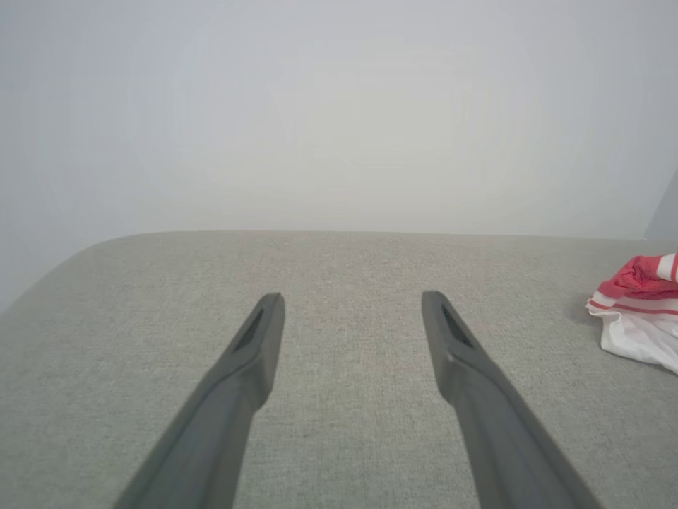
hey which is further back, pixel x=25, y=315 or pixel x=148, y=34 Pixel x=148, y=34.
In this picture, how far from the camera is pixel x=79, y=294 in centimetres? 36 centimeters.
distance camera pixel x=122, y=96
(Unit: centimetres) 52 centimeters.
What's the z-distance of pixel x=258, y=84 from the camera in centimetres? 51 centimeters.
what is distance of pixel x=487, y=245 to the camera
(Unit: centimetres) 43 centimeters.
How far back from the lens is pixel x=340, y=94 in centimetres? 52 centimeters.
